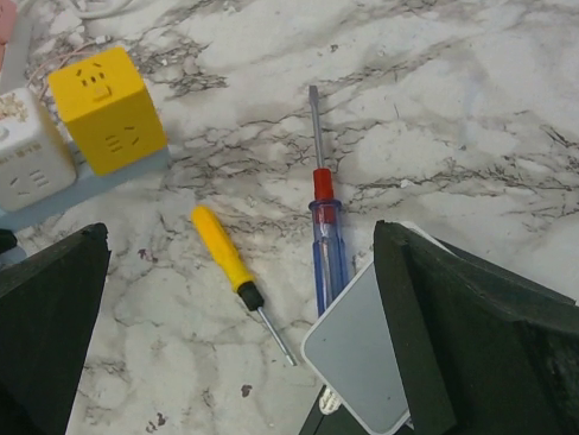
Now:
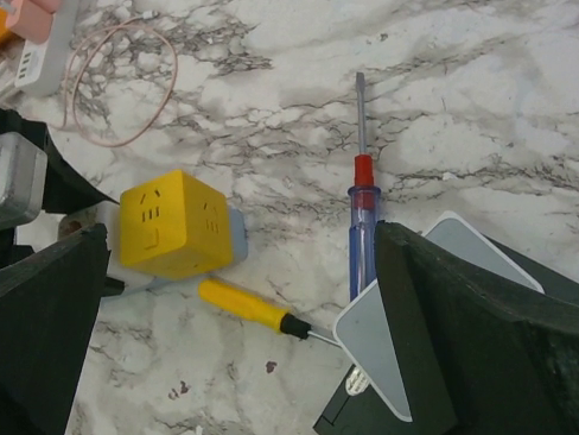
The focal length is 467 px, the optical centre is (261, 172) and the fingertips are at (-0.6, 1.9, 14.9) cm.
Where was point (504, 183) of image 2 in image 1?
[460, 186]
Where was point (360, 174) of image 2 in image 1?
[319, 187]
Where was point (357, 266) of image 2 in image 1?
[322, 281]
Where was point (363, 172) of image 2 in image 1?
[322, 186]
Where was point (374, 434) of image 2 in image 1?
out of view
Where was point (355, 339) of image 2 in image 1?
[324, 357]
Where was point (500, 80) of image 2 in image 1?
[448, 84]
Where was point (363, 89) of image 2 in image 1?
[317, 102]
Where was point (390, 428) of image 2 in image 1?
out of view
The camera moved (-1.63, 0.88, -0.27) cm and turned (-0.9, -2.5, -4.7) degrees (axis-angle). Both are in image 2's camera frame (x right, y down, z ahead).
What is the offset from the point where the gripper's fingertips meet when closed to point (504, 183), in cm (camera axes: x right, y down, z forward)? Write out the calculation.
In image 1: (460, 186)
Lens distortion: small, but the point shifts too little to triangulate reliably
Depth by eye ≈ 30.7 cm
Right of the camera ≈ 16.2 cm
Down from the camera ≈ 0.8 cm
From the fingertips = (right, down, depth) − fingertips = (16.2, 0.8, 30.7) − (-0.6, 1.9, 14.9) = (16.8, -1.1, 15.8) cm
Between the fingers? no
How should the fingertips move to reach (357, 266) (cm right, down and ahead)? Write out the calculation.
In image 1: (322, 281)
Lens distortion: small
With the camera's turn undone = (322, 281) rotated by (0.9, 2.5, 4.7) degrees = (334, 279)
Disparity in x = 334 − 357 = -23 px
Pixels from centre = 334 − 261 = 73 px
Depth = (focal length × move right − pixels from centre × move ahead) / disparity = (467 × (-1.63) − 73 × (-0.27)) / (-23) = (-761.21 − (-19.71)) / (-23) = -741.5 / (-23) = 32.2 cm
Right of the camera = (x − centre x) × depth / focal length = (357 − 261) × 32.2 / 467 = 6.6 cm
Down from the camera = (y − centre y) × depth / focal length = (266 − 172) × 32.2 / 467 = 6.5 cm
From the fingertips = (right, down, depth) − fingertips = (6.6, 6.5, 32.2) − (-0.6, 1.9, 14.9) = (7.2, 4.6, 17.3) cm
Between the fingers? no
